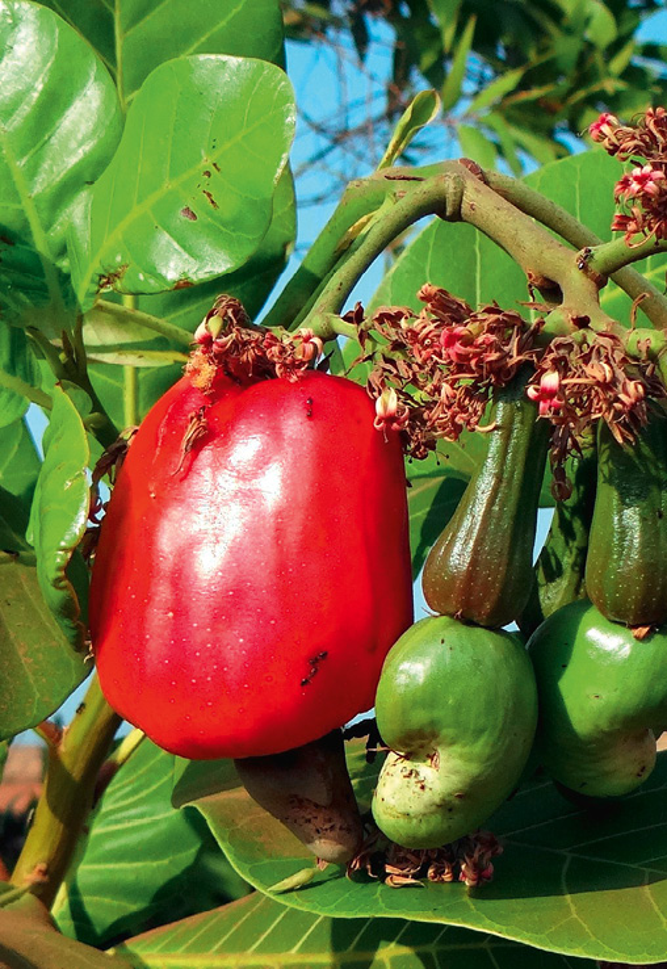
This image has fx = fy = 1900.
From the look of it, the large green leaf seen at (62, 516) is 13.1 inches from the camera.
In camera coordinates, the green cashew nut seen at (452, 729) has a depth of 12.6 inches.
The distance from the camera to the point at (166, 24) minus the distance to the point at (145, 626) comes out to 4.3 inches.
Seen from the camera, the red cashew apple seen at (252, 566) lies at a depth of 13.0 inches.
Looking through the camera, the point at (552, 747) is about 13.1 inches away.
